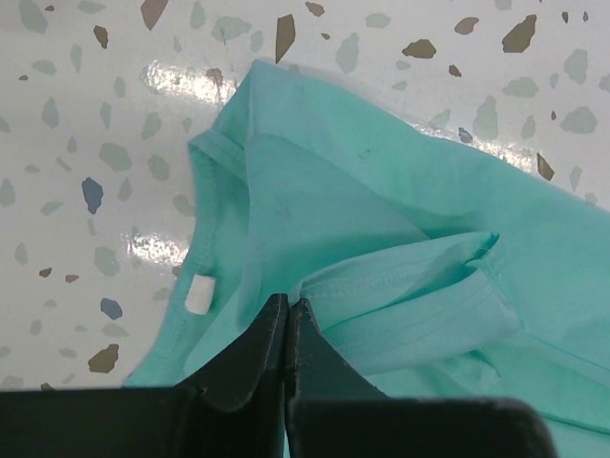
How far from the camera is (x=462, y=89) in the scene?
0.247 m

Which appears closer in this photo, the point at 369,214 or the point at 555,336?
the point at 369,214

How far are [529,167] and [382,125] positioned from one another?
0.096 meters

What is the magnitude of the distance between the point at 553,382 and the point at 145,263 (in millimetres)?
283

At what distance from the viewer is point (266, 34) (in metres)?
0.242

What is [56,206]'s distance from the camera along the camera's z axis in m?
0.260

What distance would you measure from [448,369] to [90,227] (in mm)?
242

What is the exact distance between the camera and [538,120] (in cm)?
25.0

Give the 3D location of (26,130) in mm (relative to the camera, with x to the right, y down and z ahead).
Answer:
(-166, -58, 252)

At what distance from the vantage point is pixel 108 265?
0.267 m

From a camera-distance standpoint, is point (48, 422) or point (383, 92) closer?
point (48, 422)

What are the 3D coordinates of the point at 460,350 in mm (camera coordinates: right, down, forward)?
(91, 71, 244)

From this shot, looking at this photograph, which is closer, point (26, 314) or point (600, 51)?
point (600, 51)

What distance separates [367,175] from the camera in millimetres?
247

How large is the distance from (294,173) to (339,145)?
31mm

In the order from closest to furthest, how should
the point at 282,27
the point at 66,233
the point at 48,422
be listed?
the point at 48,422
the point at 282,27
the point at 66,233

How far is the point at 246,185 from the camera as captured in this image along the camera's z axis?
0.256 metres

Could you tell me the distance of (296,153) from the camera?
23.9 cm

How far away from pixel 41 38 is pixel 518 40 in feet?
0.902

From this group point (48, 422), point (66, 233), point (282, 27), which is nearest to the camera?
point (48, 422)

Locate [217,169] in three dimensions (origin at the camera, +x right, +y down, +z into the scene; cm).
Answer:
(-5.2, -3.6, 25.5)

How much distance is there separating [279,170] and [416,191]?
84 millimetres

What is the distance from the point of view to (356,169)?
24.5 centimetres
